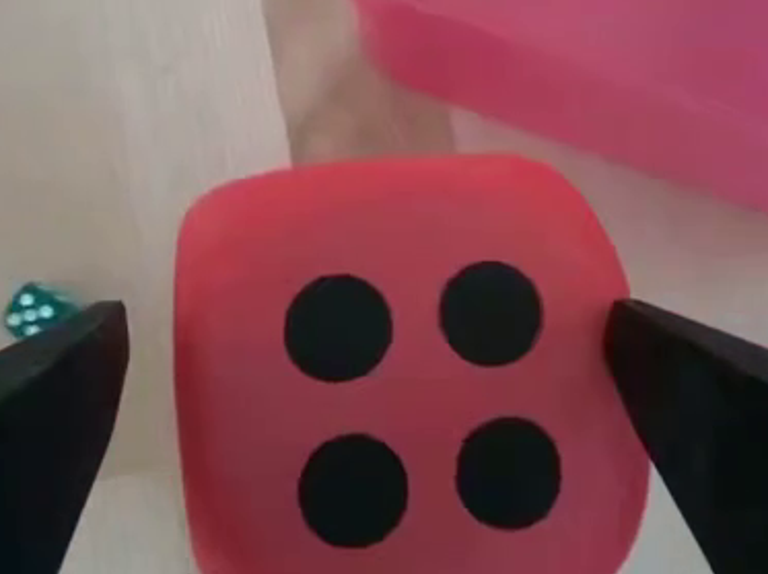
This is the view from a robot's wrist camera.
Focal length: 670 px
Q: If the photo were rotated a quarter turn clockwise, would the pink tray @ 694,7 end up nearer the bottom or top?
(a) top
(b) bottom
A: (b)
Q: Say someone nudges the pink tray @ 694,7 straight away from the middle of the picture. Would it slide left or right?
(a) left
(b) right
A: (b)
